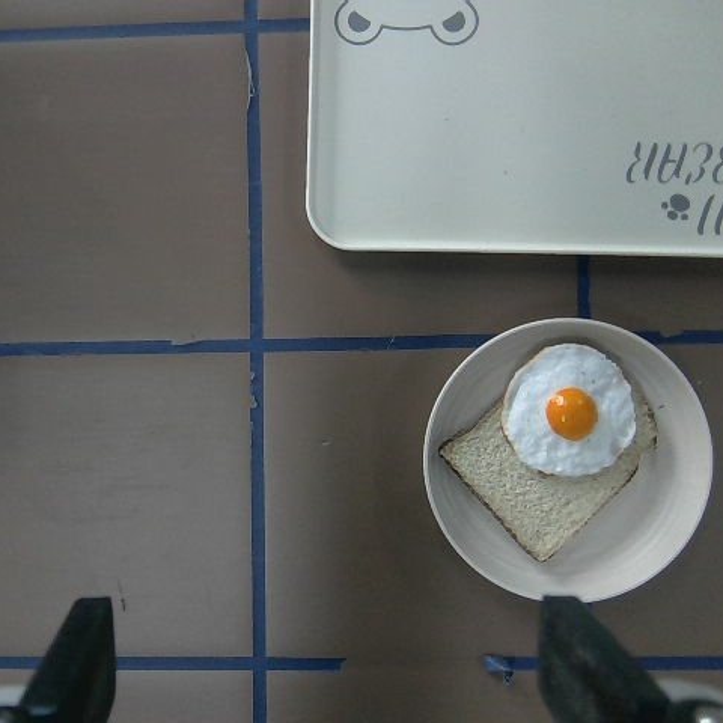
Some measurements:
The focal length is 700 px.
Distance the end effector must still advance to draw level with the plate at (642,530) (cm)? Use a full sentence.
Along the gripper's pointing direction, the plate at (642,530) lies ahead of the fingertips by 33.2 cm.
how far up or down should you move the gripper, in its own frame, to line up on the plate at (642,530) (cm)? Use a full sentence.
The up/down offset of the plate at (642,530) from the tool axis, in the tool frame, is 10.0 cm down.
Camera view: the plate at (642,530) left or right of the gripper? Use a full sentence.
Aligning the TCP with the plate at (642,530) requires a shift to the right.
